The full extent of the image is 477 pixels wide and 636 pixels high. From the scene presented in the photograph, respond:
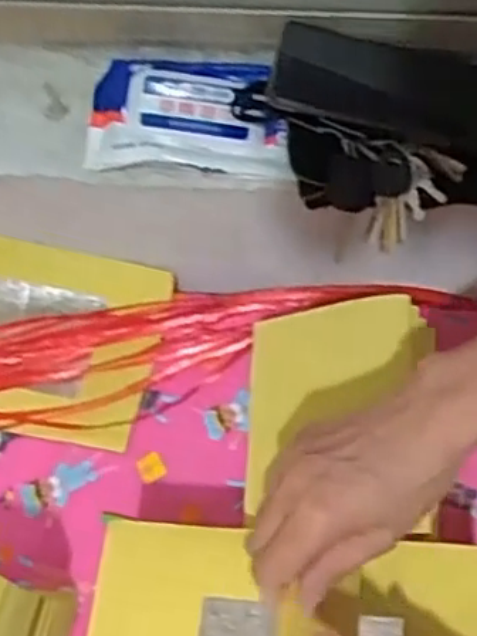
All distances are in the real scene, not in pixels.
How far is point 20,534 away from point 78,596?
0.223 ft

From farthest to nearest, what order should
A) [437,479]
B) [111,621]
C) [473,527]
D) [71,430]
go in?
1. [71,430]
2. [473,527]
3. [111,621]
4. [437,479]

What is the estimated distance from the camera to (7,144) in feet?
2.17

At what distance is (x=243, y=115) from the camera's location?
0.62 metres

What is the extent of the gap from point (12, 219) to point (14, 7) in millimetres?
162

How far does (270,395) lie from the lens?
0.61 m

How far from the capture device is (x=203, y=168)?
2.018ft

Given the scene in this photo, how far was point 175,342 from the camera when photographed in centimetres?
71.0

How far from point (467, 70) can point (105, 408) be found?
0.38 meters

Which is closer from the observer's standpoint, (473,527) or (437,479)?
(437,479)

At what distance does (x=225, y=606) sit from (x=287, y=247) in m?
0.31

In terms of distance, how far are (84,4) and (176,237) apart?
0.619 feet

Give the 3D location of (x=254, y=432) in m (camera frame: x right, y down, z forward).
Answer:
(0.012, 0.081, 0.608)

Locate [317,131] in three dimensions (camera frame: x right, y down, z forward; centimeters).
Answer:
(5.5, -13.0, 59.9)

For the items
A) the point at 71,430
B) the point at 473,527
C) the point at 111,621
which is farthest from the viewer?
the point at 71,430

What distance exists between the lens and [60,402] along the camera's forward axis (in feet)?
2.31

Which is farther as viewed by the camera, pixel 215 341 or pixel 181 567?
pixel 215 341

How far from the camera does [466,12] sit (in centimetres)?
58.7

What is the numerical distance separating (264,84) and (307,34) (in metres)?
0.05

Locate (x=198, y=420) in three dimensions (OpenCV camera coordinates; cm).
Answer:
(-3.2, 8.2, 68.3)

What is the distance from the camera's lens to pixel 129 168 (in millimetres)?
625

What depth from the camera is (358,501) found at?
40.4cm

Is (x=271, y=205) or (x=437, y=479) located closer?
(x=437, y=479)
